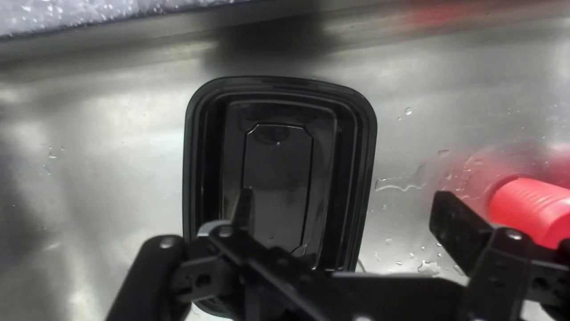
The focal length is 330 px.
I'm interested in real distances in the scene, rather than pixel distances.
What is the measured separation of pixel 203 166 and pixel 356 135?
0.455 feet

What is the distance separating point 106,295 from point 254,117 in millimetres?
258

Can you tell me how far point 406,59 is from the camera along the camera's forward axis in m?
0.275

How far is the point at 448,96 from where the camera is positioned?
0.931 ft

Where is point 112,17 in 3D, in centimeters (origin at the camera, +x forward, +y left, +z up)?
(14.7, 7.8, 6.5)

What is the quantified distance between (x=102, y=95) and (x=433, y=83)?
28.8 cm

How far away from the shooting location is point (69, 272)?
343 millimetres

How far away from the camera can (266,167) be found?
307 millimetres

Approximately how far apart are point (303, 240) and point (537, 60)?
25.9cm

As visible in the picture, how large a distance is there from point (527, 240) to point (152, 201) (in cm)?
29.6

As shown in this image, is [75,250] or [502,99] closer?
[502,99]

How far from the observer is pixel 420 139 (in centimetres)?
29.7

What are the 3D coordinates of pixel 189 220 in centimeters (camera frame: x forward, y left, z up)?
(30.4, 8.9, -5.4)

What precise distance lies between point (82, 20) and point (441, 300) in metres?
0.179

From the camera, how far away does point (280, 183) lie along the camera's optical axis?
12.28 inches

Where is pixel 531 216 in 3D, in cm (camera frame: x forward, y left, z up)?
(25.6, -19.3, -4.2)

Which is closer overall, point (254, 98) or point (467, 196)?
point (254, 98)

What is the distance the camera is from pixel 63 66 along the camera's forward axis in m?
0.275

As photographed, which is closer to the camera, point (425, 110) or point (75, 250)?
point (425, 110)

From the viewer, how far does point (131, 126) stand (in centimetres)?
29.6

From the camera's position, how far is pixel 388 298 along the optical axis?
0.087m
